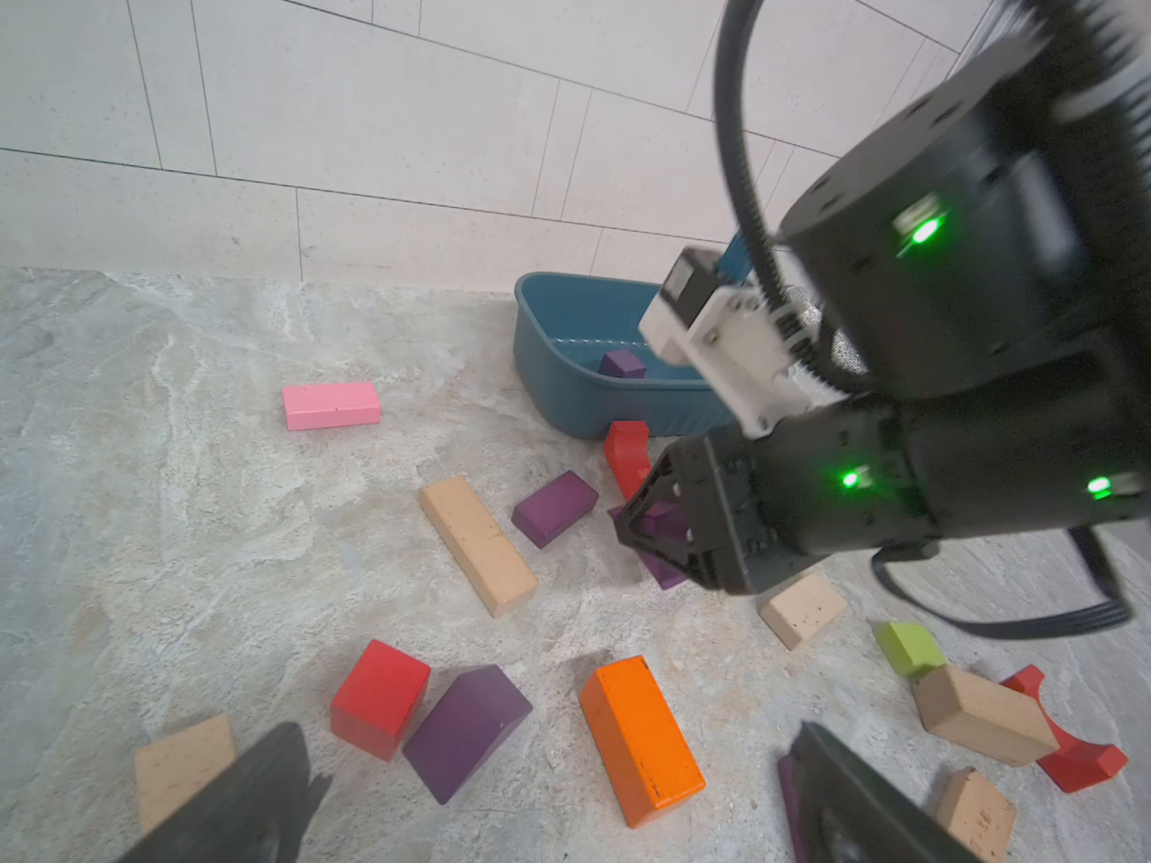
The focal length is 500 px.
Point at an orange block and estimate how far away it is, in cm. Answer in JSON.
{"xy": [654, 771], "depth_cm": 21.6}
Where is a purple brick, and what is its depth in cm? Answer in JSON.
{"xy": [479, 709], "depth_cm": 21.3}
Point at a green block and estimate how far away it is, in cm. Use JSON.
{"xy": [912, 650], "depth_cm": 31.8}
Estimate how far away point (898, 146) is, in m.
0.126
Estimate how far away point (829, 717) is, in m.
0.285
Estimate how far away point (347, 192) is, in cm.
45.9
